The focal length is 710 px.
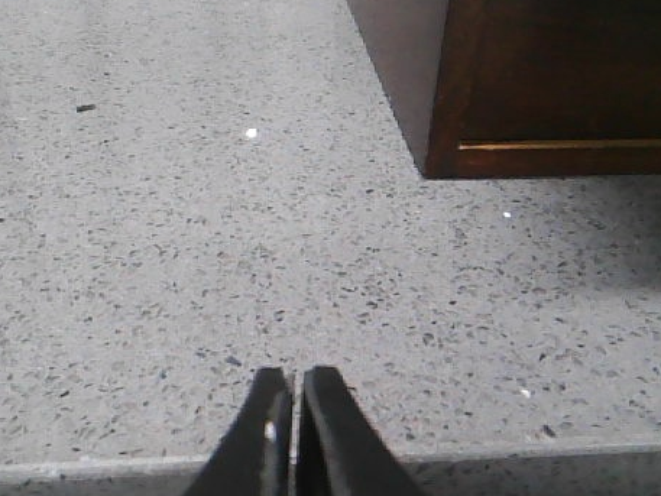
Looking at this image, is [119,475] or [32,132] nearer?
[119,475]

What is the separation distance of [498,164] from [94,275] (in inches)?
5.87

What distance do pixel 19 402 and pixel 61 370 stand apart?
0.043ft

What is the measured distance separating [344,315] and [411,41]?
12.5 cm

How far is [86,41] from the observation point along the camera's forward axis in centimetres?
36.6

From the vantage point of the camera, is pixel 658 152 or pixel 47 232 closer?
pixel 47 232

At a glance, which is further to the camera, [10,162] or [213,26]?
[213,26]

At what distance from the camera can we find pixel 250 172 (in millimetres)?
270

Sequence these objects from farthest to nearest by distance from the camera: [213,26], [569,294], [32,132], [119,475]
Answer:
[213,26]
[32,132]
[569,294]
[119,475]

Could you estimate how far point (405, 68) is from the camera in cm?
28.8

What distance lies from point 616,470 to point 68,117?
241mm

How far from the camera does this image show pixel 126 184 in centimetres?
26.0

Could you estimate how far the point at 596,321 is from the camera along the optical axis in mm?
213

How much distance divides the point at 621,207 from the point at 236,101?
0.16m

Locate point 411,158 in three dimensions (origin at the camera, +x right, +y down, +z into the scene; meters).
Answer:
(0.032, -0.036, 0.282)

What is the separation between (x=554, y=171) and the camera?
0.891 feet

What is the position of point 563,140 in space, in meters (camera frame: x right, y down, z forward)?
(0.085, -0.040, 0.266)

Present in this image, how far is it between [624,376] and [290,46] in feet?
0.80

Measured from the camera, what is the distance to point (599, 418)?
0.610 feet

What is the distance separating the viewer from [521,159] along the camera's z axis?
10.51 inches

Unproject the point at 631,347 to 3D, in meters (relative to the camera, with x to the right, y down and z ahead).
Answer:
(0.083, 0.028, 0.206)

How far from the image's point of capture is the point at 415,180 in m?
0.27

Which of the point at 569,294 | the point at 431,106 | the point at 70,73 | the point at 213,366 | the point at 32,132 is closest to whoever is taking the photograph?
the point at 213,366
